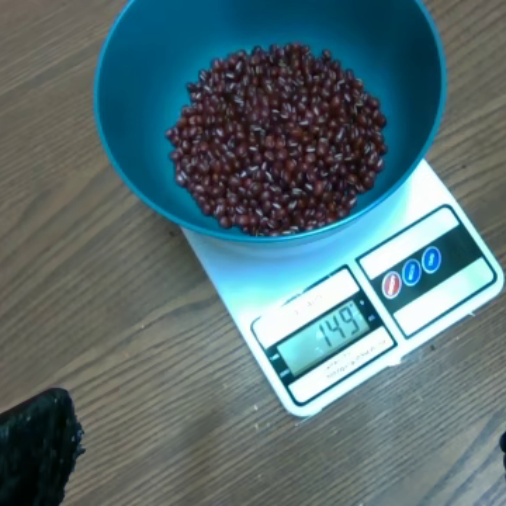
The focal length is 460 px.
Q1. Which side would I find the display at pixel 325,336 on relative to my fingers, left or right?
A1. right

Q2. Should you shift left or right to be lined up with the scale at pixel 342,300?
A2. right

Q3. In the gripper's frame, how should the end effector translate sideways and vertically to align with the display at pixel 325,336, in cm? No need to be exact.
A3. 1 right; 9 down

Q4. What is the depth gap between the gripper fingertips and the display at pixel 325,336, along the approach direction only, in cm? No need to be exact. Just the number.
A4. 15

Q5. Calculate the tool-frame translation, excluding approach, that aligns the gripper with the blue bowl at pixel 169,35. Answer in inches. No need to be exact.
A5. 3 left; 3 up

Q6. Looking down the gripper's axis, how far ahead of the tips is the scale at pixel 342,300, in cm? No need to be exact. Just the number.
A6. 16

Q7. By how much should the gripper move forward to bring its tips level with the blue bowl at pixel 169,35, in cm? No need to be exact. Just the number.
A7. 21

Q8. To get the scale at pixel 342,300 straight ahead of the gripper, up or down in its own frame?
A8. down

